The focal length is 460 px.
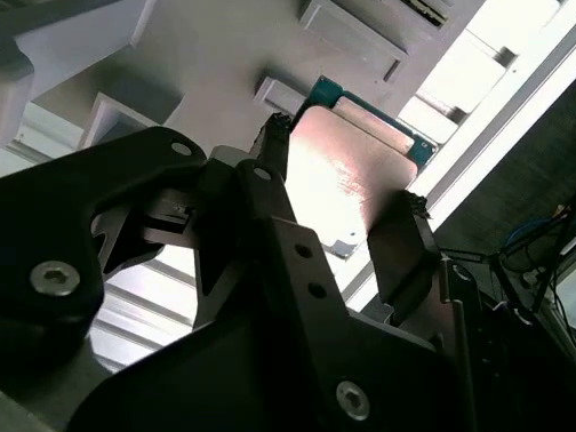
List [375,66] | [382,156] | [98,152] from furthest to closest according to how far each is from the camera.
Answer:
1. [375,66]
2. [382,156]
3. [98,152]

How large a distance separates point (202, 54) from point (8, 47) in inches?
5.23

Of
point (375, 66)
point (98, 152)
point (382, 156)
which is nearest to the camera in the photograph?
point (98, 152)

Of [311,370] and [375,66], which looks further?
[375,66]

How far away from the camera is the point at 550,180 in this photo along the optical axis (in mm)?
1169

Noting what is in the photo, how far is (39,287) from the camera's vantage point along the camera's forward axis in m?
0.063

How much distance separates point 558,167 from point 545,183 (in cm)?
5.2

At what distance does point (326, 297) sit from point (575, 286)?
137.7 centimetres

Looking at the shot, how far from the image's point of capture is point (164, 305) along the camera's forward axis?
1.153ft

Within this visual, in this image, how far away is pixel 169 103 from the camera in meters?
0.247

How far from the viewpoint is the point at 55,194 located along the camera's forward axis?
7.9cm

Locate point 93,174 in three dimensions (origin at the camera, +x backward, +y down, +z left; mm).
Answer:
(-87, -8, 37)

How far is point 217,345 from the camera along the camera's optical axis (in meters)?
0.071

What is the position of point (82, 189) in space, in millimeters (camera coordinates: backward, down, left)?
(-83, -5, 37)

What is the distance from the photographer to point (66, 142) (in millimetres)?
282

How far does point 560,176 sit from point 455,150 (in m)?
1.087

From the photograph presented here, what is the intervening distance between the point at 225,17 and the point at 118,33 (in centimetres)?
5.4

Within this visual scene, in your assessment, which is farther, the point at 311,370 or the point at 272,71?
the point at 272,71

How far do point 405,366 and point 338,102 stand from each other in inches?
3.18

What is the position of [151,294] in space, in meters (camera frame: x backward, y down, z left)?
(-0.346, 0.059, 0.102)

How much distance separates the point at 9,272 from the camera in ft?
0.207

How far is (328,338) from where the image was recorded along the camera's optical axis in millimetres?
70

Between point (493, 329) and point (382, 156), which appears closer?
point (493, 329)
